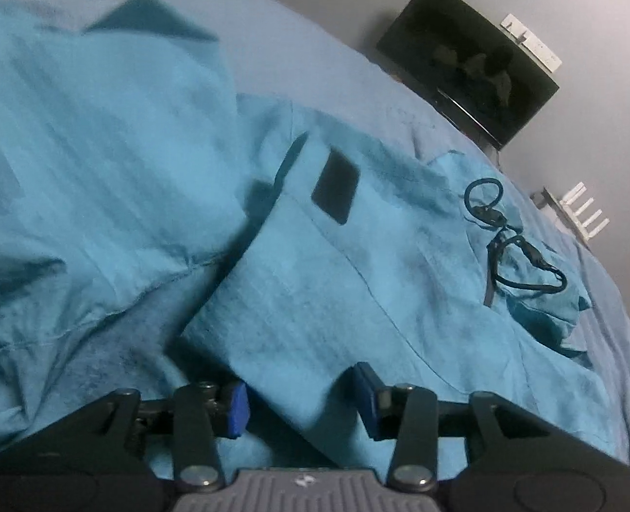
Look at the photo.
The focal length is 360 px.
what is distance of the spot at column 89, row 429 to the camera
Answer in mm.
68 mm

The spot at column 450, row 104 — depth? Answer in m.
1.503 m

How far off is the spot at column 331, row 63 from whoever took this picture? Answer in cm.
59.2 cm

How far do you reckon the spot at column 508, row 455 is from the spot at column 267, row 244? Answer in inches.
4.9 in

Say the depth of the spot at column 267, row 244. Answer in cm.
15.7 cm

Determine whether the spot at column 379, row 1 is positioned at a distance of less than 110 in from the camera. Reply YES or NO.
YES

